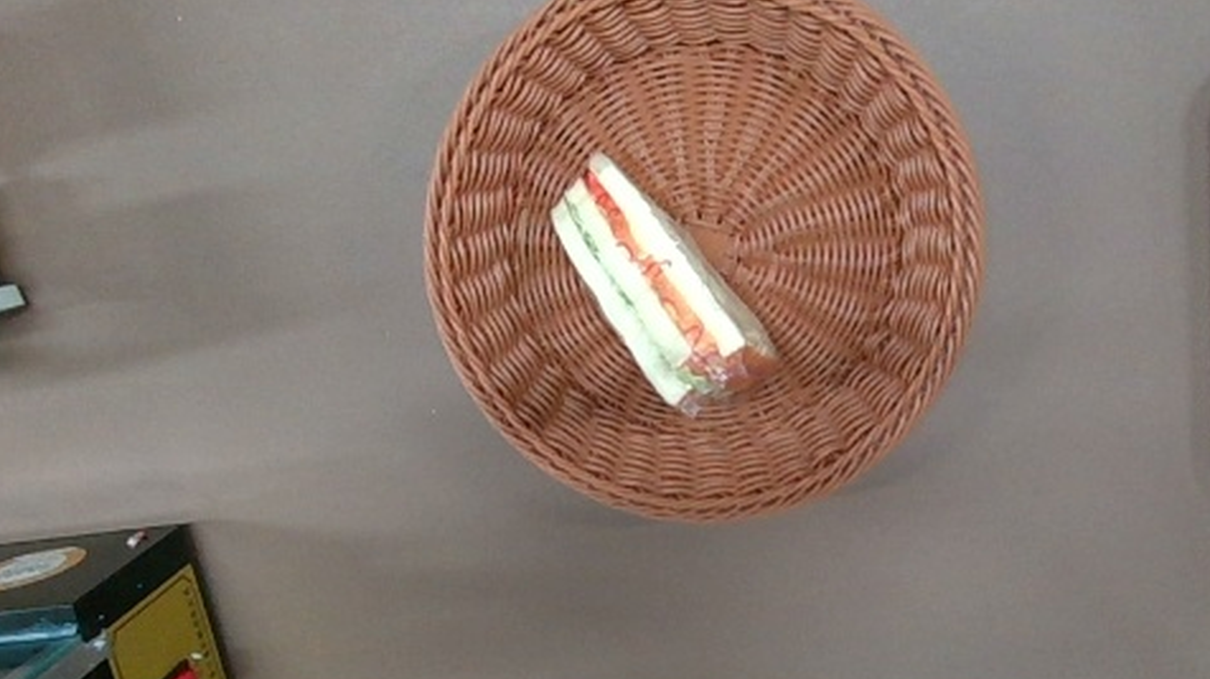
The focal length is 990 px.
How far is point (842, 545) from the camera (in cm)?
62.2
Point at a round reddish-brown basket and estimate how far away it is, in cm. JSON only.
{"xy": [860, 199], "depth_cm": 54.6}
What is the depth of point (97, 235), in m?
0.570
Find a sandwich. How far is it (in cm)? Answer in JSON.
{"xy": [662, 286], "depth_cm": 47.7}
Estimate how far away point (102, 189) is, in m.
0.563
